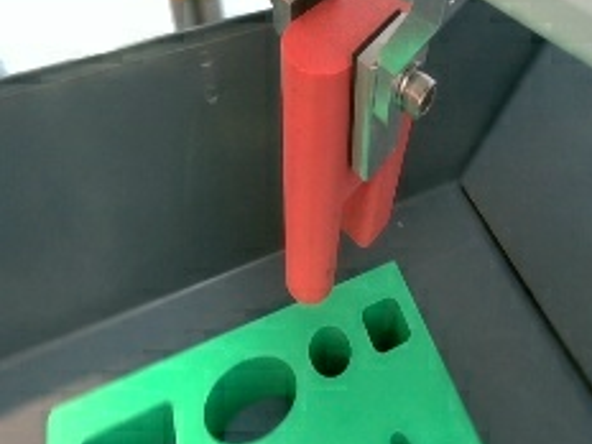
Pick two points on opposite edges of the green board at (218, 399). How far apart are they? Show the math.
Physical size: about 22.4 cm
Edges: (77, 399), (458, 399)
Size in pixels = 458 - 77 = 381 px
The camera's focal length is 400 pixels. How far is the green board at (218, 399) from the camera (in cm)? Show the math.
Distance = focal length * physical size / size in pixels = 400 * 22.4 / 381 = 23.5 cm
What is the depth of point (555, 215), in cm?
31.8
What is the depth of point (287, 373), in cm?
25.3
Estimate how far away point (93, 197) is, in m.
0.273
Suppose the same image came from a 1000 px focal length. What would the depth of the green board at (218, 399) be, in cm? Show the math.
Distance = focal length * physical size / size in pixels = 1000 * 22.4 / 381 = 58.8 cm
